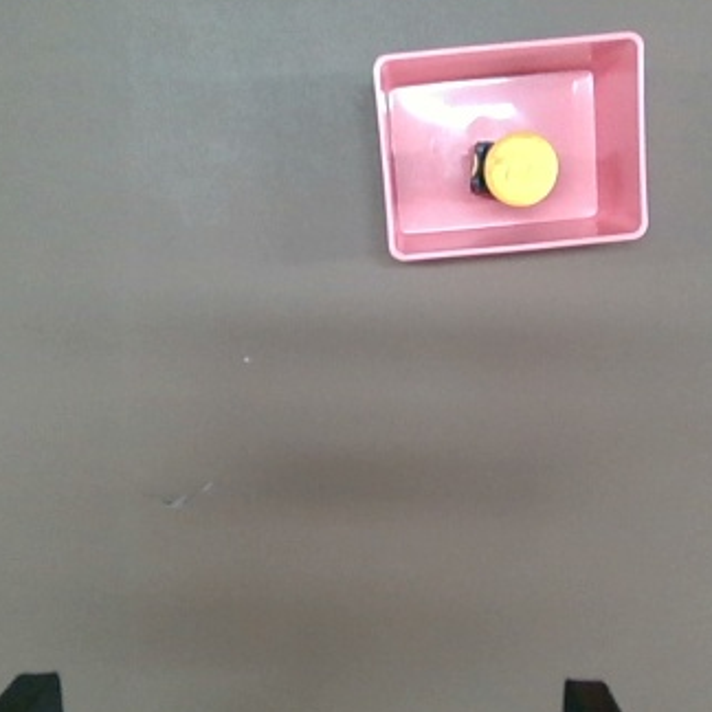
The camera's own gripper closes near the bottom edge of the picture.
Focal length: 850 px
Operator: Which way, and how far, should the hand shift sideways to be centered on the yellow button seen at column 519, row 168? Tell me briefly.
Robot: Roughly 89 mm right.
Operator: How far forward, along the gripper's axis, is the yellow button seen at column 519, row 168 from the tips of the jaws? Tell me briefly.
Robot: About 300 mm along the axis.
